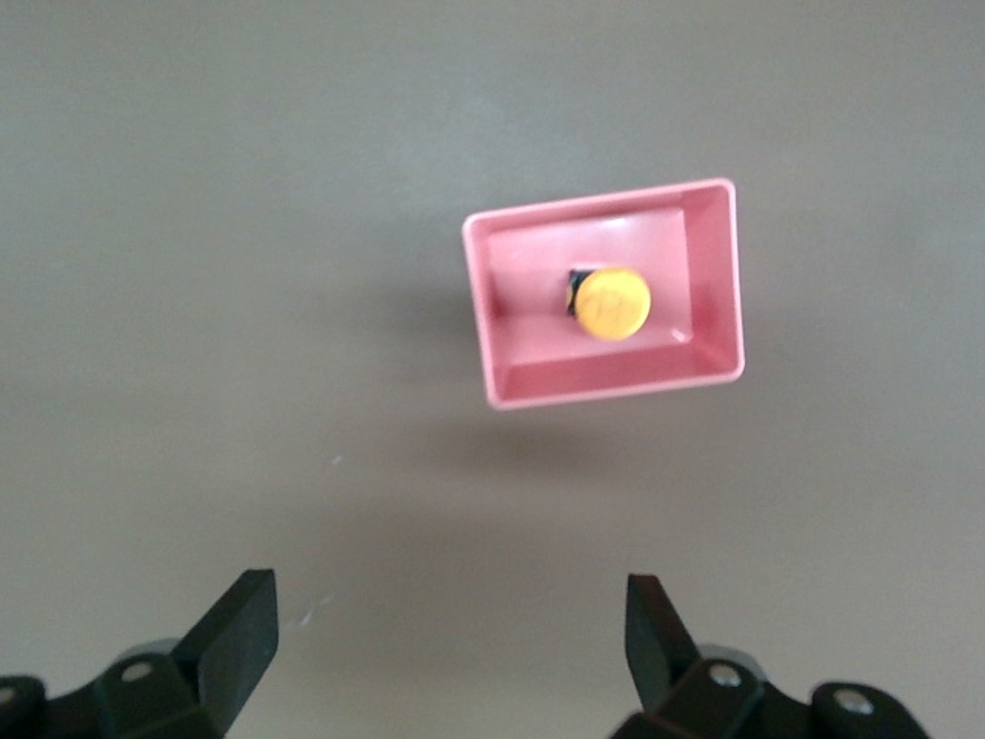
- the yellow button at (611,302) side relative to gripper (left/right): right
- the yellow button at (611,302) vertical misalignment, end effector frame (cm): up: 7.8
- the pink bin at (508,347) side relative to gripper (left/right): right
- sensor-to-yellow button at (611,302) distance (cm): 31.5
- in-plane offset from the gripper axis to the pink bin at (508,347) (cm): right: 2.1, up: 4.8
